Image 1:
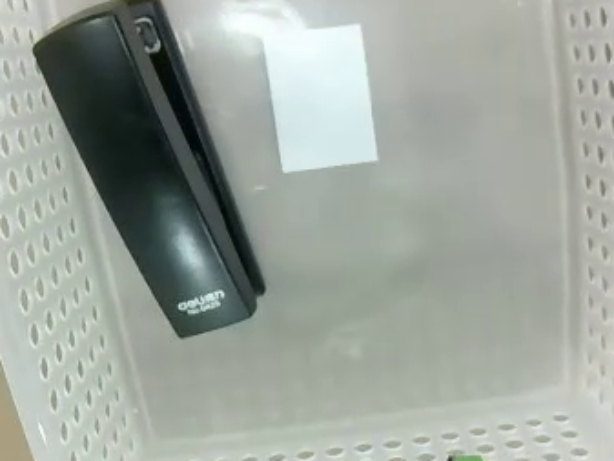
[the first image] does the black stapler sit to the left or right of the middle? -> left
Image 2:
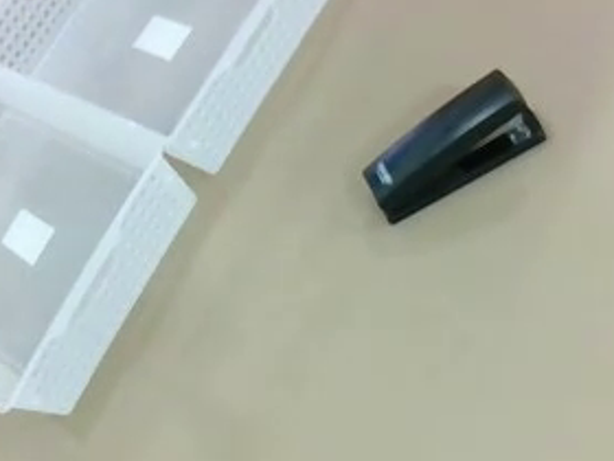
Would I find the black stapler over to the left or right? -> right
